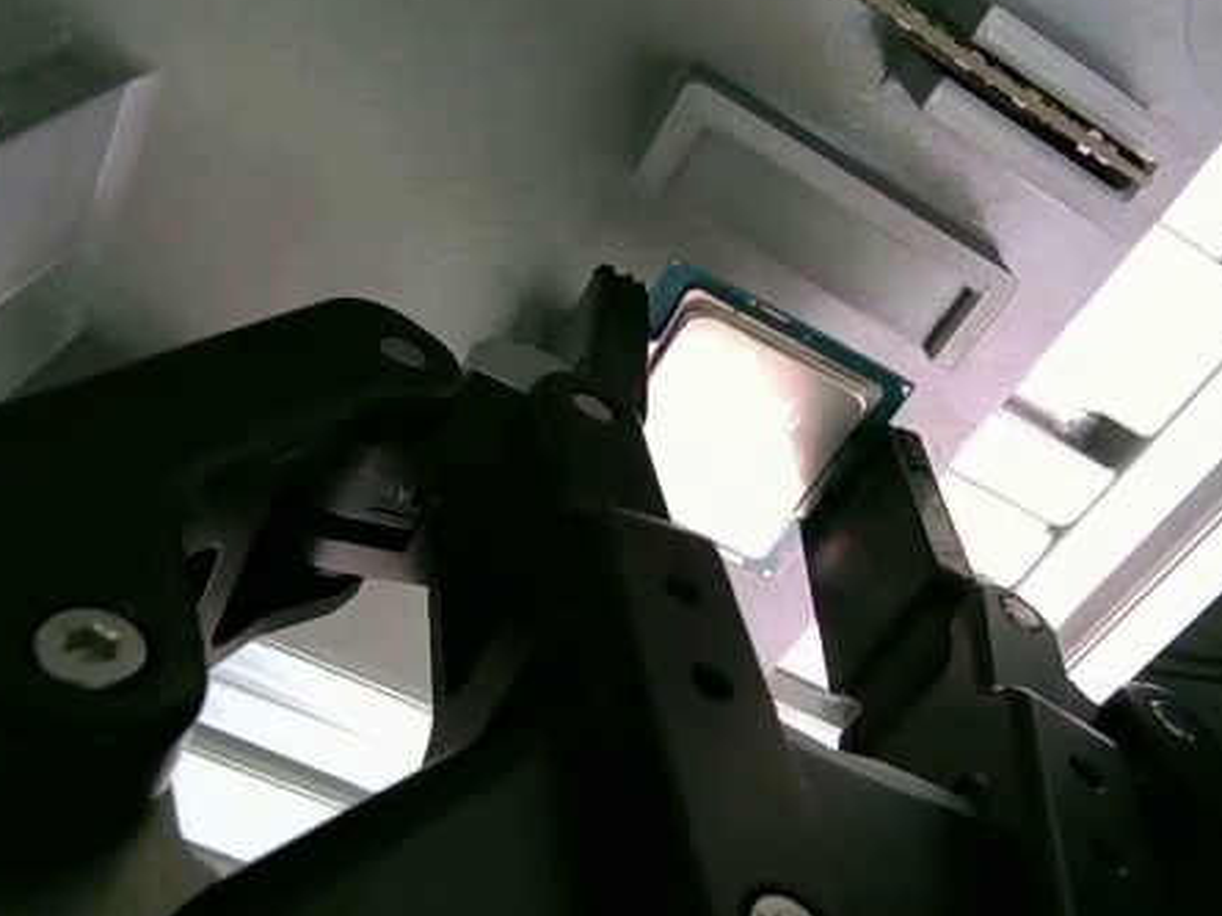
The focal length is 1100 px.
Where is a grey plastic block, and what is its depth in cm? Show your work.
Pixel: (782, 188)
Opposite edges: (662, 123), (992, 319)
Size in pixels = √((992 - 662)² + (319 - 123)²) = 384 px
Actual size ≈ 5.8 cm
Depth = focal length · actual size / size in pixels = 1100 · 5.8 / 384 = 16.6 cm
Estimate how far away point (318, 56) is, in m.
0.159
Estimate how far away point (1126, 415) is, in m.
0.197
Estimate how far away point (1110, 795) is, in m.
0.093
